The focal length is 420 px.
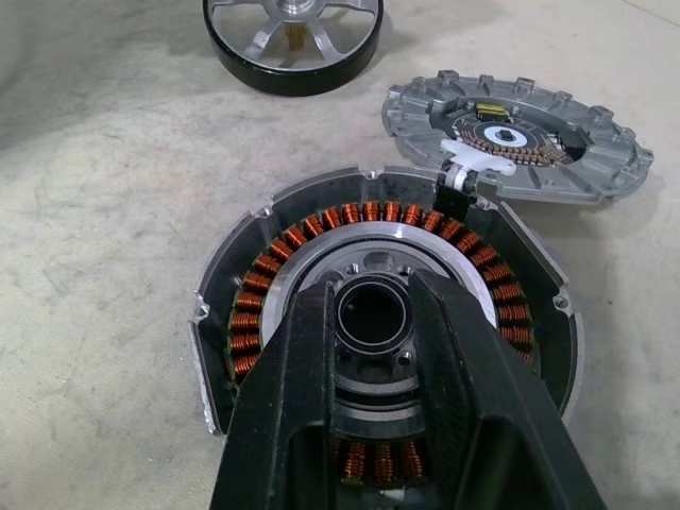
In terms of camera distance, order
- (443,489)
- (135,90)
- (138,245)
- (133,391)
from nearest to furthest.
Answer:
(443,489)
(133,391)
(138,245)
(135,90)

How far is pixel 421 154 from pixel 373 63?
95 mm

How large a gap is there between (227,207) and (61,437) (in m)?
0.087

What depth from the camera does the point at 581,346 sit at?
3.77 inches

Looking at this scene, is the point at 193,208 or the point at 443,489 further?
the point at 193,208

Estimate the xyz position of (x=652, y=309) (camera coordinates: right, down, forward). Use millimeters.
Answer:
(96, 17, 125)

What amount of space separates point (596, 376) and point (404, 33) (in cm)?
18.4

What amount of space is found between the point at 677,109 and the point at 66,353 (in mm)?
244

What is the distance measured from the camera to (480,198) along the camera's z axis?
12.2 cm

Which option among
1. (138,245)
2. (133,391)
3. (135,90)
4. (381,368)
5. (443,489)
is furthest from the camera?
(135,90)

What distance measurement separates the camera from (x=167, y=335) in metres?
0.127

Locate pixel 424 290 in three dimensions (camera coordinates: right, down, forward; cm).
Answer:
(1.8, 0.7, 8.3)

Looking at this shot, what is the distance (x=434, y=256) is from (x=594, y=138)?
0.085 metres

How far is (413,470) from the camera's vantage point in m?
0.083

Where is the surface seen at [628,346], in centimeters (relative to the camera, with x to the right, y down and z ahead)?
(8.4, 2.6, 11.8)

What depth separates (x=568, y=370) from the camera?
3.76 inches

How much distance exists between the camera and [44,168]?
174mm

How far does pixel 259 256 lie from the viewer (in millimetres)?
119

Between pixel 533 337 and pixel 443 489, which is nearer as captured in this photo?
pixel 443 489

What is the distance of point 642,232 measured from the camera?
0.459 feet

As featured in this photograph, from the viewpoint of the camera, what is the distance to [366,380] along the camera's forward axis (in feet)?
0.298

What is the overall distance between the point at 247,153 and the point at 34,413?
0.114 m

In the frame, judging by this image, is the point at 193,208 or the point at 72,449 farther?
the point at 193,208
